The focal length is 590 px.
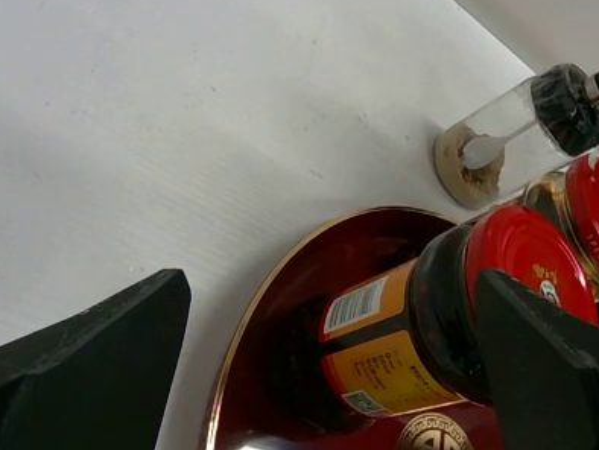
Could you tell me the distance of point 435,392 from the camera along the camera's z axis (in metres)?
0.21

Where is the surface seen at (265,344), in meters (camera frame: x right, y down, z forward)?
(-0.015, 0.055, 0.278)

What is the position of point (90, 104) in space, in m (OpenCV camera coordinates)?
(-0.097, -0.056, 0.282)

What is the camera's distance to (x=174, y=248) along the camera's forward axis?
28.0cm

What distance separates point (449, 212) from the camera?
416 millimetres

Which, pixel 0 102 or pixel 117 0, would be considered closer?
pixel 0 102

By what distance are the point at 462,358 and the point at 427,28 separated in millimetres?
370

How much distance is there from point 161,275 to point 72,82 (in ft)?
0.58

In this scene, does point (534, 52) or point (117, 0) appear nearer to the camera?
point (117, 0)

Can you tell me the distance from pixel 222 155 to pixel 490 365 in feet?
0.70

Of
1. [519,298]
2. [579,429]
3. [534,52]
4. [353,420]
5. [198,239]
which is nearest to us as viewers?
[579,429]

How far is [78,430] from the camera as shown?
0.09 meters

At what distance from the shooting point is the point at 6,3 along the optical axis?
0.28m

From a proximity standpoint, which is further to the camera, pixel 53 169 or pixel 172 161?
pixel 172 161

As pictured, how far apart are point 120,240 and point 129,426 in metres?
0.16

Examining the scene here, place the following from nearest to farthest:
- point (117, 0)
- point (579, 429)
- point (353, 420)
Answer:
point (579, 429)
point (353, 420)
point (117, 0)

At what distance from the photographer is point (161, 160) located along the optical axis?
29.3 cm

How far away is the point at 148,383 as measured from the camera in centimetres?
12.5

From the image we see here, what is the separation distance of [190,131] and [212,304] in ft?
0.30

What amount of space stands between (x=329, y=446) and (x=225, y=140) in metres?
0.16

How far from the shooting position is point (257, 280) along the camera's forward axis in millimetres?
301

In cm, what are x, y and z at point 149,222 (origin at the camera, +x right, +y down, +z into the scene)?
(-6.8, -0.1, 27.8)

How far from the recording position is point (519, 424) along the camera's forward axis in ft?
0.35
